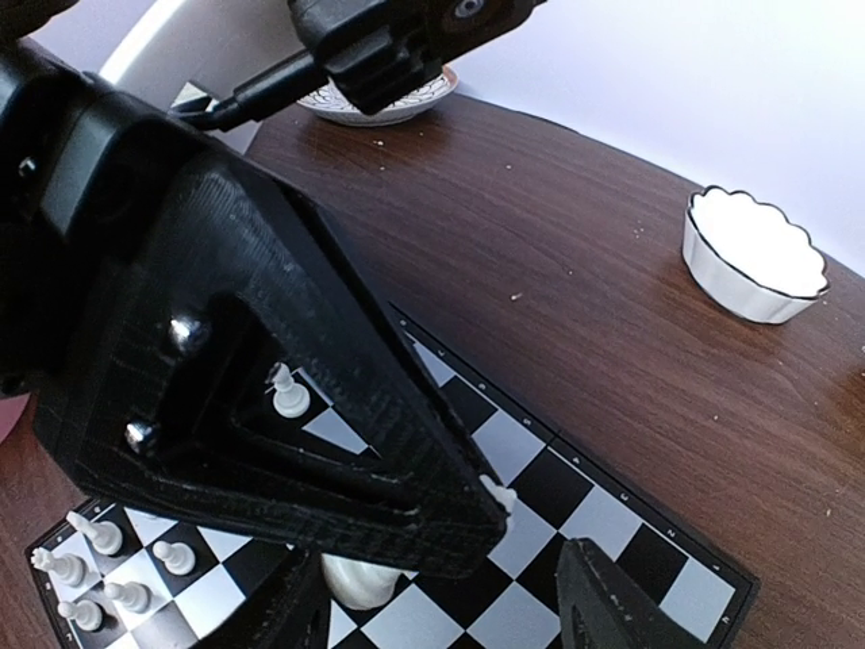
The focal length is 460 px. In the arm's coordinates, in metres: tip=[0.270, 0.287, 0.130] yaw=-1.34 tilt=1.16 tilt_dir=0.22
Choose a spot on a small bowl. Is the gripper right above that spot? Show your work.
Small bowl: pixel (754, 262)
Spot straight below the gripper: (446, 566)
Gap right in the image ≈ 0.281 m
Gap up in the image ≈ 0.243 m
Image right, in the arm's axes = (cos(yaw), sin(yaw)) = (cos(-1.34), sin(-1.34)) = (0.229, -0.973)
Image up, in the arm's axes = (-sin(yaw), cos(yaw)) = (0.973, 0.229)
Move = gap right × image right + gap up × image up = 0.281 × (0.229, -0.973) + 0.243 × (0.973, 0.229) = (0.301, -0.218) m
New position = tip + move = (0.270, 0.287) + (0.301, -0.218) = (0.571, 0.069) m
Length of the move = √(0.301² + (-0.218)²) = 0.372 m
Lined up (within 0.02 m)? 0.372 ≥ 0.02, so no
